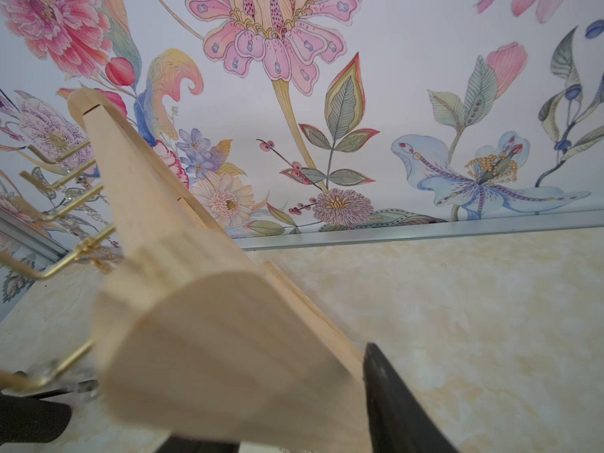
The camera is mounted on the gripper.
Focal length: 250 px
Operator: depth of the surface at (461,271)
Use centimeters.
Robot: 30 centimeters
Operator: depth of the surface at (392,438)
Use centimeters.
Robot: 7 centimeters
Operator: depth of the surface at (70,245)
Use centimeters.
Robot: 63 centimeters
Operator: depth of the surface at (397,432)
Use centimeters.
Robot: 6 centimeters
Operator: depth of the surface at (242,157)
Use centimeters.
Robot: 33 centimeters
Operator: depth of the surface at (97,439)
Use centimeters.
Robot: 32 centimeters
